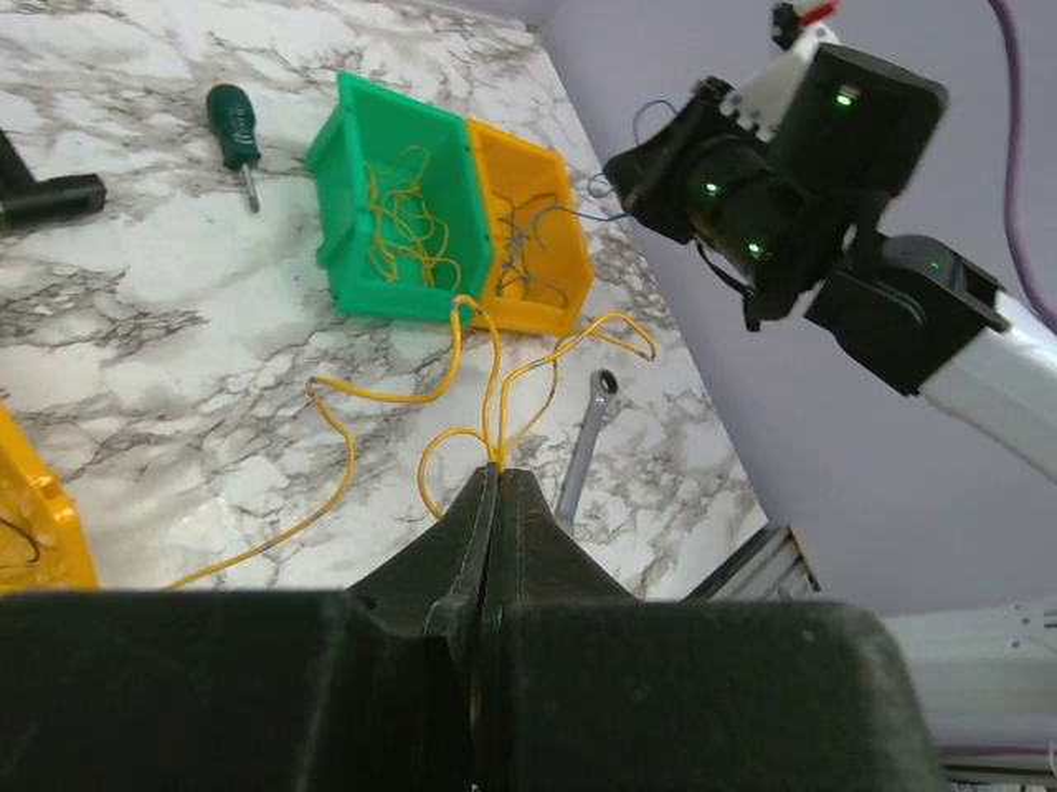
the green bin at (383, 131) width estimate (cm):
12.8
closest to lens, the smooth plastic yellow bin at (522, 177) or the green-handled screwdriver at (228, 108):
green-handled screwdriver
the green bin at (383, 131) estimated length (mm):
186
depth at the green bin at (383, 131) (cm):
55.0
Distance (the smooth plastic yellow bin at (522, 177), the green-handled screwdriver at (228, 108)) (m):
0.277
